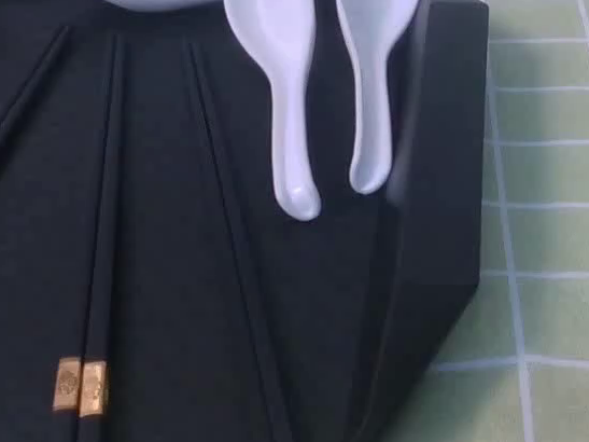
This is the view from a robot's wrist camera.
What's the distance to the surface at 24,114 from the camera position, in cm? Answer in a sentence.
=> Relative to the camera, the surface at 24,114 sits at a depth of 46.6 cm.
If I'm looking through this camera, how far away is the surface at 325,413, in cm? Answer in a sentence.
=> The surface at 325,413 has a depth from the camera of 30.9 cm.
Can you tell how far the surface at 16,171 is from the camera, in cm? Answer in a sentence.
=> Looking through the camera, the surface at 16,171 is about 43.5 cm away.
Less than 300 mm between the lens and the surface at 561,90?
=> no
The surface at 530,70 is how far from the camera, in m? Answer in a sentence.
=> The range from the camera to the surface at 530,70 is 0.468 m.
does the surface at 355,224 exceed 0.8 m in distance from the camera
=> no
